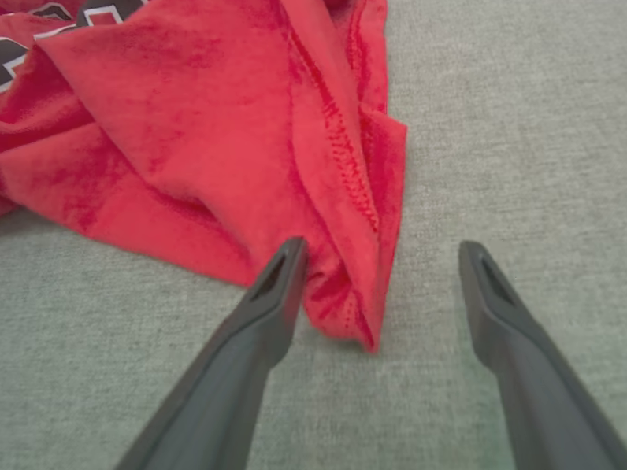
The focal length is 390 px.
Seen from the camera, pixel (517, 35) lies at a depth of fifteen centimetres.
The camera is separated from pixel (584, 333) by nine centimetres.
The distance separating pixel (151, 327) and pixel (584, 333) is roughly twelve centimetres.
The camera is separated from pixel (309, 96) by fourteen centimetres.
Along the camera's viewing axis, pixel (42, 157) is fifteen centimetres out.
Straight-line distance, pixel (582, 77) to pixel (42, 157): twenty centimetres.
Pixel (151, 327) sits thirteen centimetres from the camera.
